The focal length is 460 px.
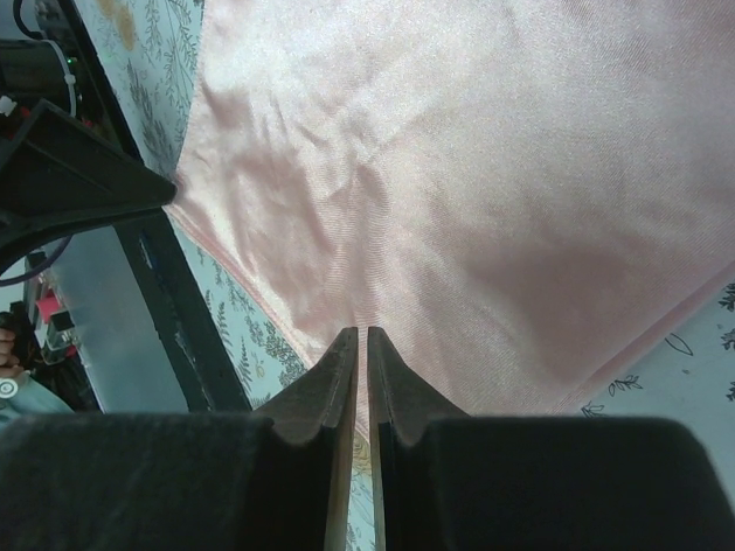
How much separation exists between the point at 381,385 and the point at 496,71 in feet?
0.351

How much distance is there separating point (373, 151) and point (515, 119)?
0.202 feet

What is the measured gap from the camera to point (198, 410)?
1.378ft

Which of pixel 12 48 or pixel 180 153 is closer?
pixel 180 153

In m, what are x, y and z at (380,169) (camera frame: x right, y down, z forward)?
(0.005, -0.043, 0.187)

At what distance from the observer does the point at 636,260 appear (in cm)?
13.1

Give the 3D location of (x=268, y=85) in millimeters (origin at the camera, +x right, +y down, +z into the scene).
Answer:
(-48, -92, 222)

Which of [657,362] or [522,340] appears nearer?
[657,362]

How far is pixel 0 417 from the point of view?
2.741ft

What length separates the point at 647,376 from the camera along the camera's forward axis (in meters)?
0.137

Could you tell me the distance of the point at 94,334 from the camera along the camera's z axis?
25.37 inches

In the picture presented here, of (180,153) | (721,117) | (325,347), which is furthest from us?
(180,153)

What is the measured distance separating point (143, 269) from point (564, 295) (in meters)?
0.386

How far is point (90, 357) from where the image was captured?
700 millimetres

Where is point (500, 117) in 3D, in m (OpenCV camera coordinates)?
(0.043, -0.051, 0.147)

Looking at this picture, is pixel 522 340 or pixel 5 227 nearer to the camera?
pixel 522 340

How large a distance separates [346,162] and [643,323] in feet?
0.420

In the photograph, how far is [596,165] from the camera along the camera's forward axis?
132 mm

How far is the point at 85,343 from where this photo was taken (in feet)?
2.300

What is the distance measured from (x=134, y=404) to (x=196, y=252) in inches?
14.04

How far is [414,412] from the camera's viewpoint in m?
0.080

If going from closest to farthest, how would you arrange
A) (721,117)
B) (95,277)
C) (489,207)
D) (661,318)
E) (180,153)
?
(721,117) → (661,318) → (489,207) → (180,153) → (95,277)

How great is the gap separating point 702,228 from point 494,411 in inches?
3.83
